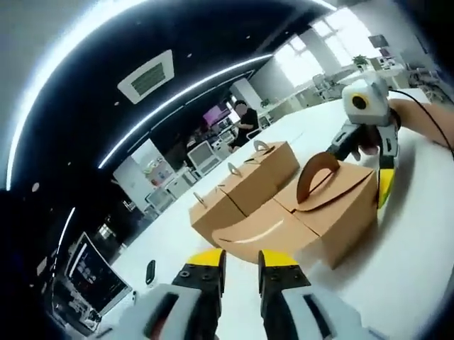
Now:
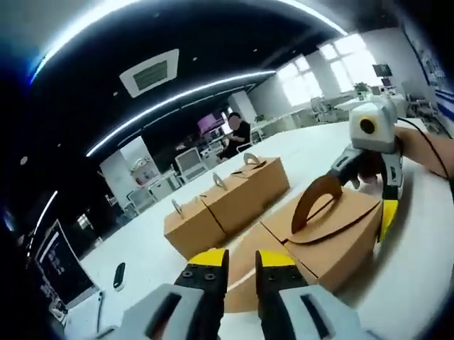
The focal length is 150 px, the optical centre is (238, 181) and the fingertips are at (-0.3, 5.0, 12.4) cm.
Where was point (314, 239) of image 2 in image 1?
[316, 206]
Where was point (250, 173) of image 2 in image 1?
[261, 159]
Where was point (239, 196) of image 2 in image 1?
[254, 181]
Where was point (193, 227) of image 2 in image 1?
[215, 214]
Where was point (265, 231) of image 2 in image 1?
[277, 205]
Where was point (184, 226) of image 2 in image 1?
[207, 214]
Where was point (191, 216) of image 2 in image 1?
[213, 204]
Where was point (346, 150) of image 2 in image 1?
[344, 126]
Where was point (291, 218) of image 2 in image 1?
[296, 191]
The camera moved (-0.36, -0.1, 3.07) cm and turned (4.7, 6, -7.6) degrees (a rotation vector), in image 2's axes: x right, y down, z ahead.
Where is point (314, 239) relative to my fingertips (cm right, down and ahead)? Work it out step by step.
Match in image 1: (316, 206)
Lens distortion: too large to triangulate
Depth ≈ 10.0 cm
Right of the camera ≈ 5.9 cm
Down from the camera ≈ 4.5 cm
From the fingertips = (right, down, depth) − fingertips = (5.9, 4.5, 10.0) − (-0.3, 5.0, 12.4) = (6.2, -0.5, -2.4) cm
Is that point where the fingertips would close? no
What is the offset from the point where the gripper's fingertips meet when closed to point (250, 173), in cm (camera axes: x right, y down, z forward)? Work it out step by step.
Match in image 1: (261, 159)
Lens distortion: small
Without the rotation = (261, 159) rotated by (-4.7, -6, 7.6) degrees = (247, 174)
Disparity in x = 247 − 250 = -3 px, too small to triangulate
Depth ≈ 31.5 cm
Right of the camera = (x − centre x) × depth ÷ focal length = (250 − 238) × 31.5 ÷ 150 = 2.5 cm
Down from the camera = (y − centre y) × depth ÷ focal length = (173 − 181) × 31.5 ÷ 150 = -1.7 cm
From the fingertips = (right, down, depth) − fingertips = (2.5, -1.7, 31.5) − (-0.3, 5.0, 12.4) = (2.8, -6.7, 19.1) cm
Is that point where the fingertips would close? no
